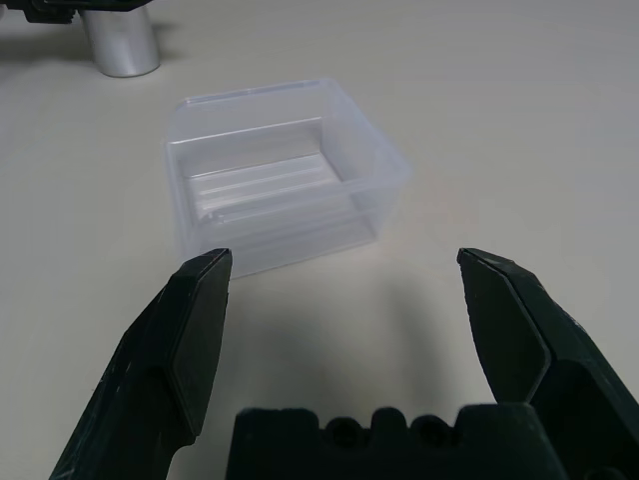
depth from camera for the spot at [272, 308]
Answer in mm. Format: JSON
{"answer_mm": 178}
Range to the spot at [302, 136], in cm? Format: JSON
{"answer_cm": 25.6}
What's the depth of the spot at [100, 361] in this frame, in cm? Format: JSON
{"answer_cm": 15.7}
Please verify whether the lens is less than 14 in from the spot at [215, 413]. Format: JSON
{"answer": true}
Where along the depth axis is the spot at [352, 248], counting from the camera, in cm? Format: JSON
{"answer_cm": 20.5}
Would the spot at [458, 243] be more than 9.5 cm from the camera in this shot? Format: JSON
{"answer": true}
